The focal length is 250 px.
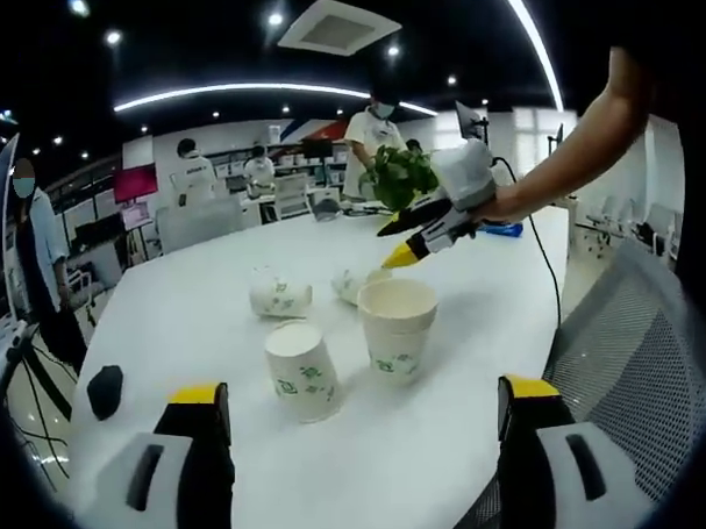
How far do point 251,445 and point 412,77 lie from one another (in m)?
5.220

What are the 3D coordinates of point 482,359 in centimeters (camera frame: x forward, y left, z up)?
(25.3, -15.6, -11.5)

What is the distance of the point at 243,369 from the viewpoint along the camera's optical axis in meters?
0.274

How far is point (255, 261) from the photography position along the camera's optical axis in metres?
0.665

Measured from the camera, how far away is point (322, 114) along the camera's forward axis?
547.9 cm

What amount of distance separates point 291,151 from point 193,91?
3156mm

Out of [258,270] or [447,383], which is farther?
[258,270]

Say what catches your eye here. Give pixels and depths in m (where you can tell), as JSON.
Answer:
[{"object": "white table", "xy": [182, 327], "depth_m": 0.361}, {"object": "grey mesh chair", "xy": [636, 350]}, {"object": "upside-down cup", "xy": [300, 371], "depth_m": 0.187}, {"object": "potted plant", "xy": [396, 177], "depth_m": 0.780}]

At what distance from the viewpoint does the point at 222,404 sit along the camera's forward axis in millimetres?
79

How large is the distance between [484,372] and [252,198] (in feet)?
11.816

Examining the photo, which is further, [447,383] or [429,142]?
[429,142]

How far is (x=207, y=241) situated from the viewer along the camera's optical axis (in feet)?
3.276

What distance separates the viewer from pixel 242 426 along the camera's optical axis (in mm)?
194

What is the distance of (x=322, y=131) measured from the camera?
236.46 inches

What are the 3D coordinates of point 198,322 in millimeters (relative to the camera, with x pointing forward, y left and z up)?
(376, 283, -104)

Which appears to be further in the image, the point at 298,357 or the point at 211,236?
the point at 211,236

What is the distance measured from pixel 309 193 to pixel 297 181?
270 mm

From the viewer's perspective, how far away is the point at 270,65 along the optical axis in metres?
2.685
